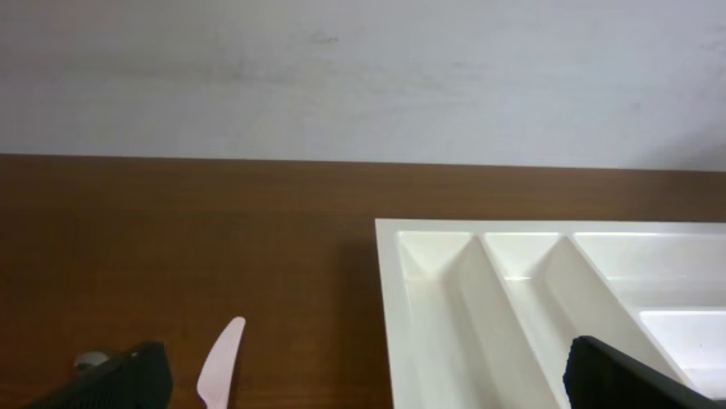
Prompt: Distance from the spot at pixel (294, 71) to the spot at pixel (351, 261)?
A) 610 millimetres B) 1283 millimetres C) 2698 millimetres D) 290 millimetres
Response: D) 290 millimetres

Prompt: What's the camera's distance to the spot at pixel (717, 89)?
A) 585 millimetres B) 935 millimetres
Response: A) 585 millimetres

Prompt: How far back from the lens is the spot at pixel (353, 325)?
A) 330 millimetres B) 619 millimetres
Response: A) 330 millimetres

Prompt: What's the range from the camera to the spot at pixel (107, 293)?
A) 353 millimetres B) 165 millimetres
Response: A) 353 millimetres

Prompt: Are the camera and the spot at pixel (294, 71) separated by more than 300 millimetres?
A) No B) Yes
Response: B) Yes

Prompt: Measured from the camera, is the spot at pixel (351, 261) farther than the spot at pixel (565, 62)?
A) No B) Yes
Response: A) No

